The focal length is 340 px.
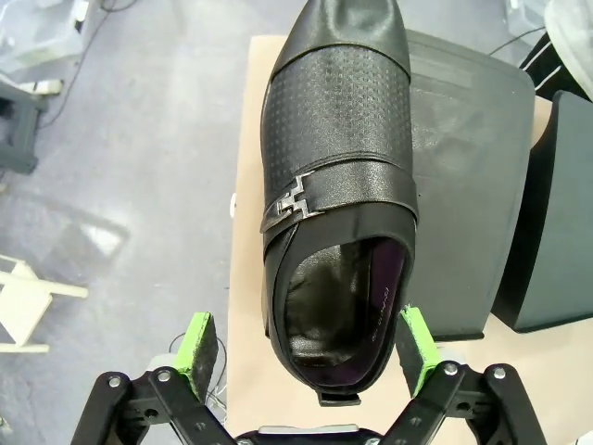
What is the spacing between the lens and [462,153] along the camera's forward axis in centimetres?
23.3

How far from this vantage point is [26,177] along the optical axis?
108.0 centimetres

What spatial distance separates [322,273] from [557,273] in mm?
269

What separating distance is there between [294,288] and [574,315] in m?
0.360

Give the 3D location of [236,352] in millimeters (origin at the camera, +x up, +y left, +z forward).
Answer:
(-129, 61, 322)

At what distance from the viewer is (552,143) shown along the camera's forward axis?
0.243 meters

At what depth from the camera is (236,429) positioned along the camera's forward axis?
1.061 feet

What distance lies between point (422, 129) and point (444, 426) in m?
0.365

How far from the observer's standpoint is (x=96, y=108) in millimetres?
1106

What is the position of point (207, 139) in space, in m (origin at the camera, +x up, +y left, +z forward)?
(0.311, 0.320, 1.148)

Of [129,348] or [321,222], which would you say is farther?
[129,348]

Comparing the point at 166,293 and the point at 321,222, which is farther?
the point at 166,293

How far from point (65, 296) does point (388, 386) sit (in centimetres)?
129.7

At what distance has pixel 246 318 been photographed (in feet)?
1.055

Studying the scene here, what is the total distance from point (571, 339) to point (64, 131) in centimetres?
164.7

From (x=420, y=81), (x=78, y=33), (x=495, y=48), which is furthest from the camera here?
(x=495, y=48)

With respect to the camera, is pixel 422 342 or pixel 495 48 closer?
pixel 422 342

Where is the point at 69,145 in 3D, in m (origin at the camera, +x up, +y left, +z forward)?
(0.325, 0.911, 1.098)

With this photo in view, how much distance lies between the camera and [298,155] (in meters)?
0.169

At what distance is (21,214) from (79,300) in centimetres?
46.3

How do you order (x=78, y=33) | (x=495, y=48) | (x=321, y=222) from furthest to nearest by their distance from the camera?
1. (x=495, y=48)
2. (x=78, y=33)
3. (x=321, y=222)

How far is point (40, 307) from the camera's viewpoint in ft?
3.146

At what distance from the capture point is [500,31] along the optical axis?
1.216 metres
